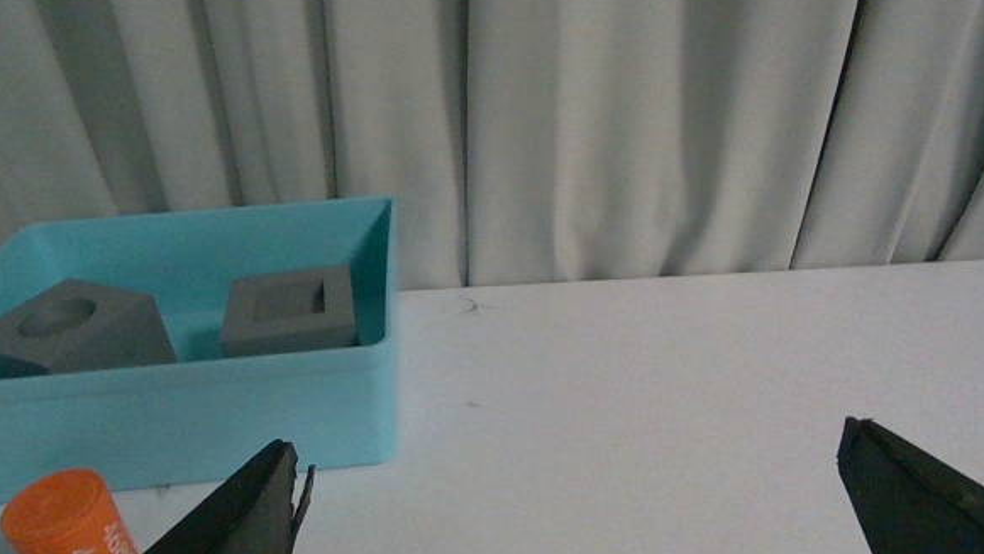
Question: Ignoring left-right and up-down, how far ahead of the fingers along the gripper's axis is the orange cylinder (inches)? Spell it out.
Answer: Six inches

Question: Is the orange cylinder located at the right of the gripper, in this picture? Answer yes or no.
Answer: No

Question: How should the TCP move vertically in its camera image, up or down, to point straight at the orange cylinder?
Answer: Down

